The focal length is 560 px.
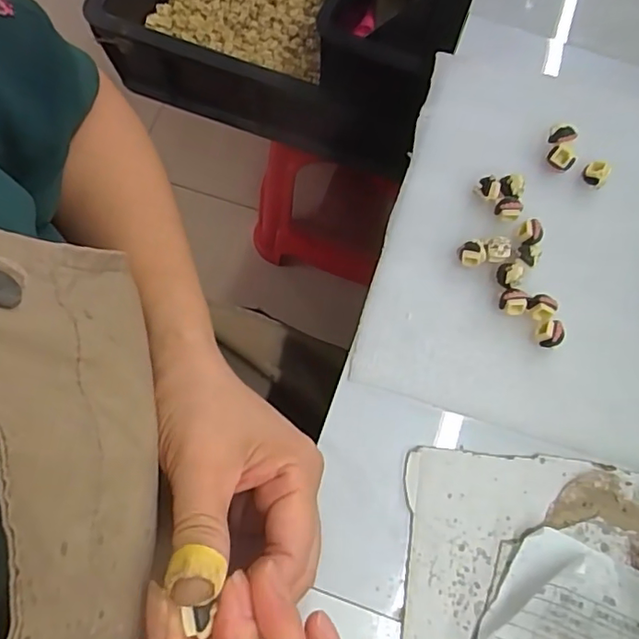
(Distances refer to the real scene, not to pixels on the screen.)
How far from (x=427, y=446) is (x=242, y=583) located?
0.150 m

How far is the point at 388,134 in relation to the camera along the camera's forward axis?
0.657 m

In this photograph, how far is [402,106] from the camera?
1.974 feet

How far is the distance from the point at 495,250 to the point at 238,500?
0.683 feet

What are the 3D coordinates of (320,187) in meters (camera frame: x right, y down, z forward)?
(0.003, -0.241, 1.027)

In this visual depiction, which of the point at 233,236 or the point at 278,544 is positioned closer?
the point at 278,544

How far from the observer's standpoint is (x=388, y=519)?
12.01 inches

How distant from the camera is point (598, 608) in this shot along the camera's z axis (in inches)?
11.42

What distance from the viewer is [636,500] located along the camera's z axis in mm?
311

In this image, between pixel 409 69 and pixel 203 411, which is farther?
pixel 409 69

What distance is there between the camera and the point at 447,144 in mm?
378

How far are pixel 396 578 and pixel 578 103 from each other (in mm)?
330

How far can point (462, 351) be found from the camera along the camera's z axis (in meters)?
0.334

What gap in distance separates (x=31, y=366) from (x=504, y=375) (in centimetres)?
25.2

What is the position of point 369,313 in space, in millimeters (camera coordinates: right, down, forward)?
(30, -4, 337)

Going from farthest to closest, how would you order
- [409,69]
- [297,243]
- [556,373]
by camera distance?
[297,243], [409,69], [556,373]

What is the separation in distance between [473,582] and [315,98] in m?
0.508

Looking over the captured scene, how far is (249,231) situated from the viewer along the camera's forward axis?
49.71 inches

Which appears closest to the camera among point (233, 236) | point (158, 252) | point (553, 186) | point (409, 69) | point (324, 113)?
point (158, 252)

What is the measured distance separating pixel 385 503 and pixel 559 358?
0.135 metres

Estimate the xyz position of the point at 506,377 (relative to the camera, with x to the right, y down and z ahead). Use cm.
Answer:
(11.0, 3.4, 33.1)

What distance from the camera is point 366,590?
296 mm

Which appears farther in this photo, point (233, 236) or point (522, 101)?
point (233, 236)
